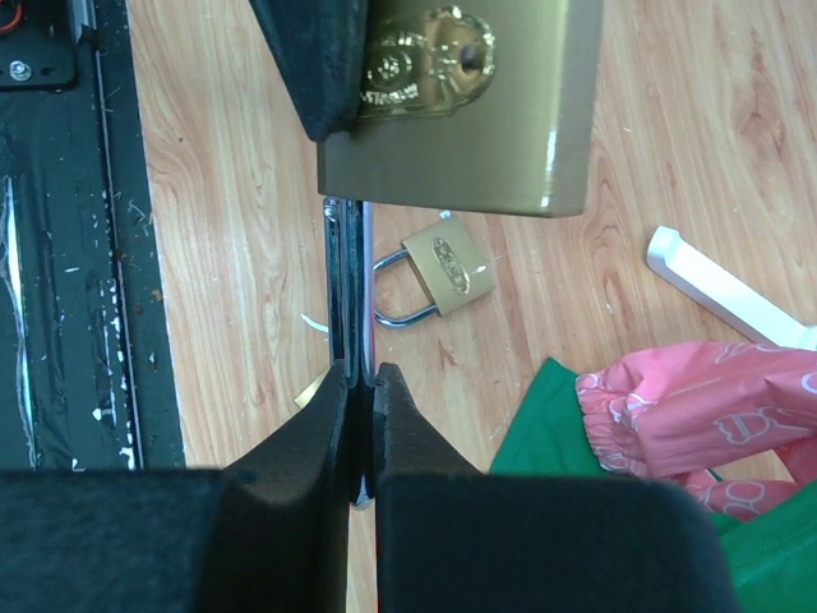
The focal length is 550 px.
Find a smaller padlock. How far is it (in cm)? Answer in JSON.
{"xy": [451, 264], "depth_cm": 42.8}
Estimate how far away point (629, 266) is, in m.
0.47
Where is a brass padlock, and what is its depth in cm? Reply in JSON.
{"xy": [470, 134], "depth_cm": 7.9}
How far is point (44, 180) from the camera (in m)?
0.40
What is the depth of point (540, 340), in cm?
44.8
